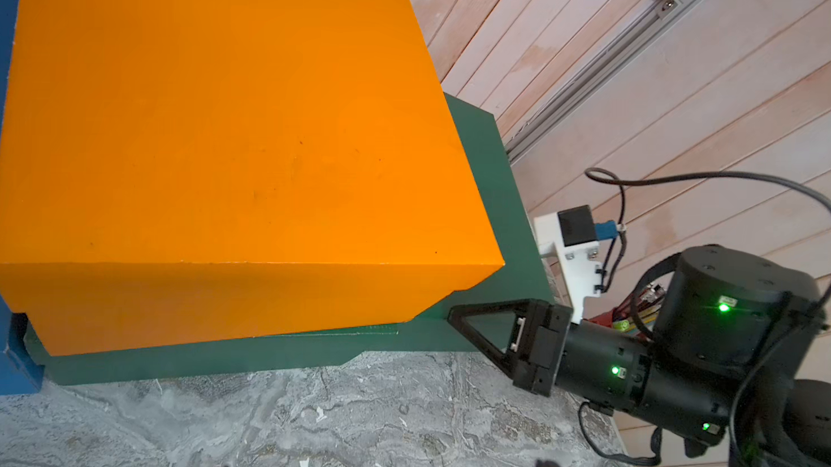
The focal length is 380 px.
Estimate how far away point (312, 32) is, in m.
0.250
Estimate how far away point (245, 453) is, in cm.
34.0
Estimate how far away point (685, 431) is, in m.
0.252
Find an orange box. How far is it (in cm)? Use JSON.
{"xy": [237, 188], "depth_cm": 17.4}
